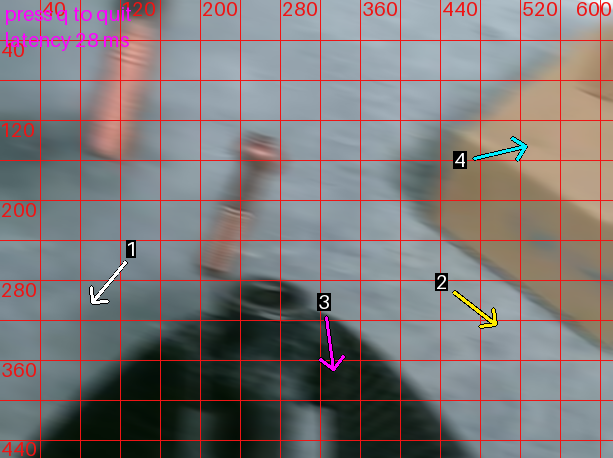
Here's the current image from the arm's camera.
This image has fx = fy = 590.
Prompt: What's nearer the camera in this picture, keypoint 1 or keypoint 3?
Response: Keypoint 3

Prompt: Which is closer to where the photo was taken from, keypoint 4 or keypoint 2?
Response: Keypoint 2

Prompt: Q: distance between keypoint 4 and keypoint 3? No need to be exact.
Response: About 0.23 m

